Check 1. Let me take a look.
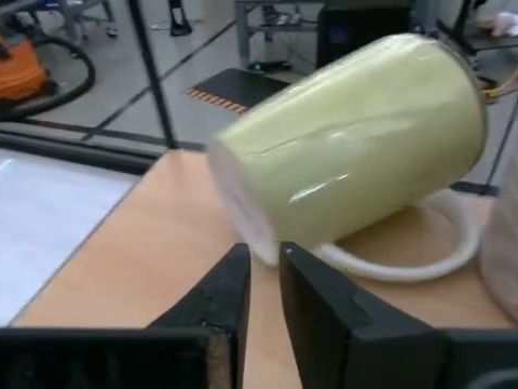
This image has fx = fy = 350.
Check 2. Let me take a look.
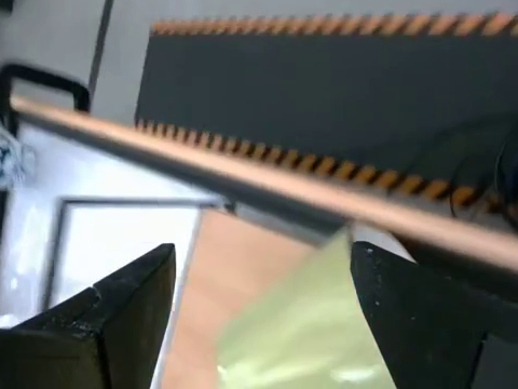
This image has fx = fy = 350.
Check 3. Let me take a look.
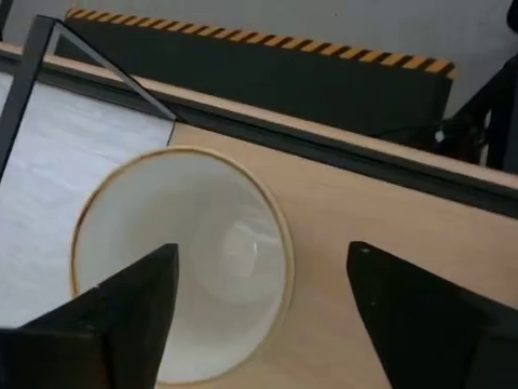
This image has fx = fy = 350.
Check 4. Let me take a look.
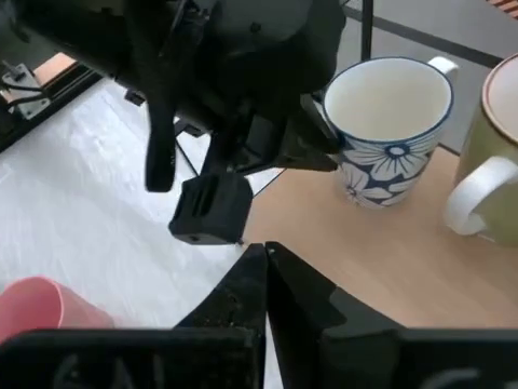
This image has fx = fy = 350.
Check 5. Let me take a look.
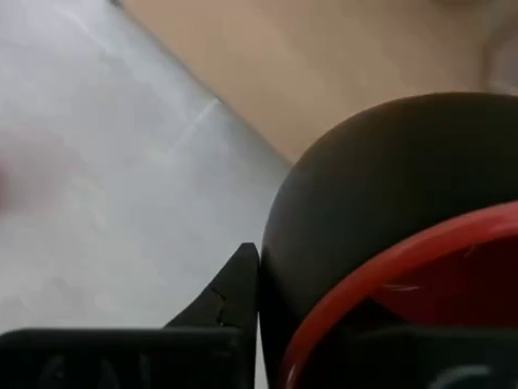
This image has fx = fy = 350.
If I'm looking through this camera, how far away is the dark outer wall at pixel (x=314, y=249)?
7.3 cm.
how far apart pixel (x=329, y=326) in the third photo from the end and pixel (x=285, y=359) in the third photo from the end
3.7 cm.
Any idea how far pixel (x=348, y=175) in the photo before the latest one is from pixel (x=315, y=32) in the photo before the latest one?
15.3 cm.
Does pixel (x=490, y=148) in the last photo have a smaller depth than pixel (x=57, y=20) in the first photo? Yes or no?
Yes.
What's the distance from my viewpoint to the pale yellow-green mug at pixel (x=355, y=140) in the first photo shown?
15.8 cm.
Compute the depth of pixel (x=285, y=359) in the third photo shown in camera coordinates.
23.1 cm.
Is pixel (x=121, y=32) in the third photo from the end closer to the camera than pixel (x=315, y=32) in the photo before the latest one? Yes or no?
No.
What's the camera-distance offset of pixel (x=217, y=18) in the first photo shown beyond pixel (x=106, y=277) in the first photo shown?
358.3 cm.
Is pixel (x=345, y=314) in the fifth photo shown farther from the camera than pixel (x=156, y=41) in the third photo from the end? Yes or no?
No.
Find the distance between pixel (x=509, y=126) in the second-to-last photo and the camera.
20.7 cm.
